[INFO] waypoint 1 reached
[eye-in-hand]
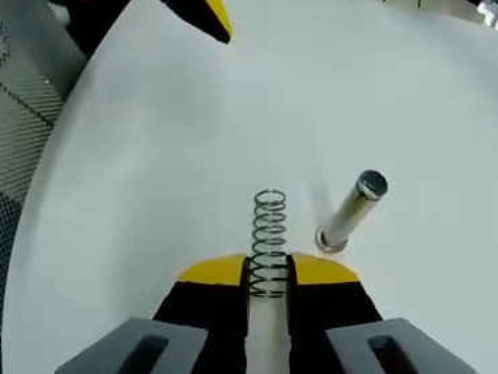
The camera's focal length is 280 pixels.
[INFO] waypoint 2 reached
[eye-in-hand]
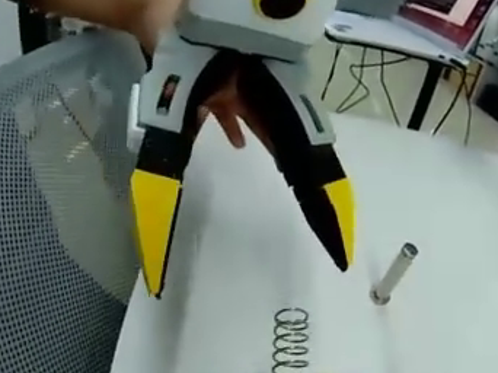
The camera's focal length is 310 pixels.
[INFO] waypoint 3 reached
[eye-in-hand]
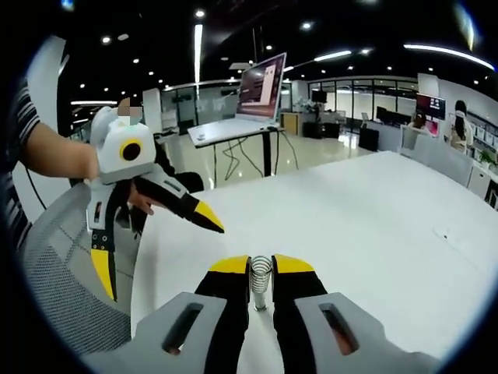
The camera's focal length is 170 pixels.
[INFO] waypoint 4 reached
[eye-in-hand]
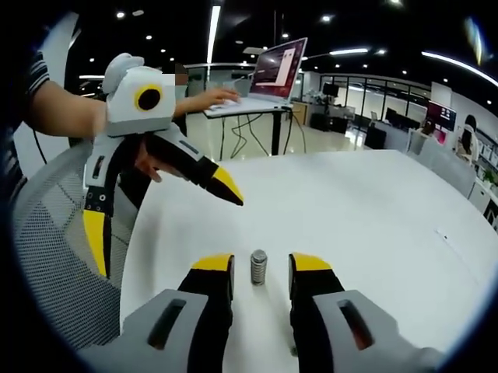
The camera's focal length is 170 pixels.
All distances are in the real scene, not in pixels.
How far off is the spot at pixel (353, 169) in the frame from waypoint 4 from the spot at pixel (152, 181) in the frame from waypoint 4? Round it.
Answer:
It's about 22 inches.
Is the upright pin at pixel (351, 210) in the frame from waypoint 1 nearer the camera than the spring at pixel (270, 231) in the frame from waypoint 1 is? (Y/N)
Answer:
Y
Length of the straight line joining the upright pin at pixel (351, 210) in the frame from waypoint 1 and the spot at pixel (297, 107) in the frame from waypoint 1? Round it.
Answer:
Approximately 4 inches.
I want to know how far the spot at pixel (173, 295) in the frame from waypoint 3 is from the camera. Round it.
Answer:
About 7 inches.
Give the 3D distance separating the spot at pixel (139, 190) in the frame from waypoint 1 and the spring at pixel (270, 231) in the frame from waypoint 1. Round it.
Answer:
Just about 3 inches.
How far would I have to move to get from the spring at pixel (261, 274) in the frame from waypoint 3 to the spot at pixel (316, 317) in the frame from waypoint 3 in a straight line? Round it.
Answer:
They're about 3 inches apart.
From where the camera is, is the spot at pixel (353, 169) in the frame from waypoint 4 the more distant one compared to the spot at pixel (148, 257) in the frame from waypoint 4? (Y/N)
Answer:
Y
